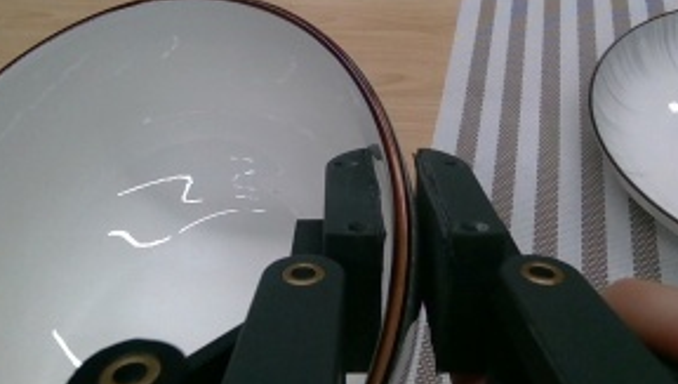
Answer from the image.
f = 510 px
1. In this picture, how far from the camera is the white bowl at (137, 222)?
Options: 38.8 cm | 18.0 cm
18.0 cm
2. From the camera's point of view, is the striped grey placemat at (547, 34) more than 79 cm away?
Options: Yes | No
No
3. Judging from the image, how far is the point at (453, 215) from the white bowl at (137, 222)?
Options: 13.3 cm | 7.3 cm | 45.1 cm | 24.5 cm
13.3 cm
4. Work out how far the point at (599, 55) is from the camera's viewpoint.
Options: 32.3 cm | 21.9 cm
32.3 cm
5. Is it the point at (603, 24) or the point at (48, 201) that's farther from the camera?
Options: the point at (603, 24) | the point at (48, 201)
the point at (603, 24)
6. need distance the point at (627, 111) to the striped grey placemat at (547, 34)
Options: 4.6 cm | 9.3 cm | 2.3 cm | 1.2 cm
9.3 cm
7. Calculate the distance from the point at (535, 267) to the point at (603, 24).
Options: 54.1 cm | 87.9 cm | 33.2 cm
33.2 cm
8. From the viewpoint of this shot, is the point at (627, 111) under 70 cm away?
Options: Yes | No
Yes
